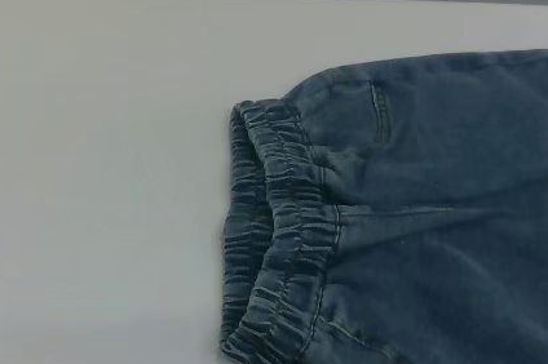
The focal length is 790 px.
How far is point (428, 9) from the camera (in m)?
0.702
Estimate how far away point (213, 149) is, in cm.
58.0
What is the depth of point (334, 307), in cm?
49.0
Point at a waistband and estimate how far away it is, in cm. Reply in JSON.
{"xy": [269, 251], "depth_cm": 50.7}
